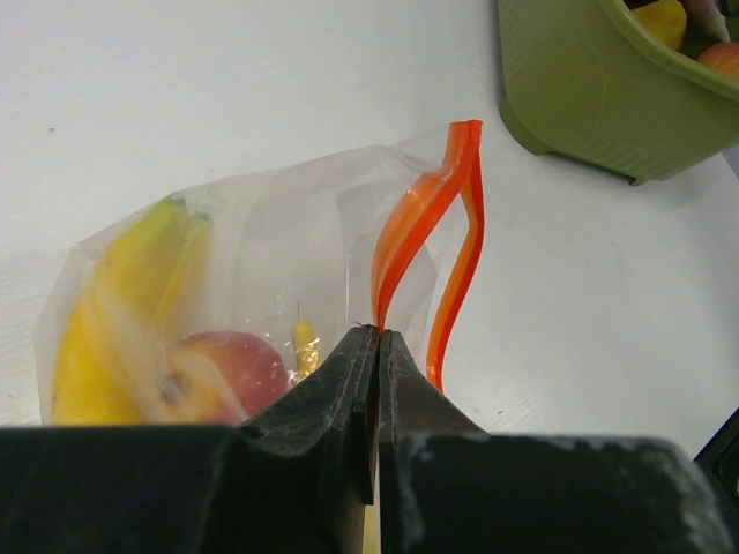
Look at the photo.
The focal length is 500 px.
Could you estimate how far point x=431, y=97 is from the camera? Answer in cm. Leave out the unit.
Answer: 49.4
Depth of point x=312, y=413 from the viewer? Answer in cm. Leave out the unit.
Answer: 8.5
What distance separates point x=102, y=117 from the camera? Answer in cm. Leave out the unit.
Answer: 37.0
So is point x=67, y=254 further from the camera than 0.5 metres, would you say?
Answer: no
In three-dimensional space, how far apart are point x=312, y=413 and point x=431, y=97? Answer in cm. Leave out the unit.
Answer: 46.1
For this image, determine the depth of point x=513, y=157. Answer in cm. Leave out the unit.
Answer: 50.7
